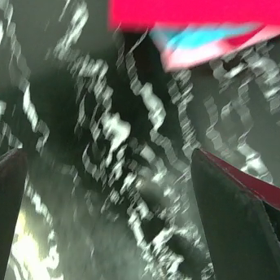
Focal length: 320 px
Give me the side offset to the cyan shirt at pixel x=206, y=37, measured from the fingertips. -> Probably 9.7 cm right.
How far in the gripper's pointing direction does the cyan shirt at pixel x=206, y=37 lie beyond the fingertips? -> 18.0 cm along the approach axis.
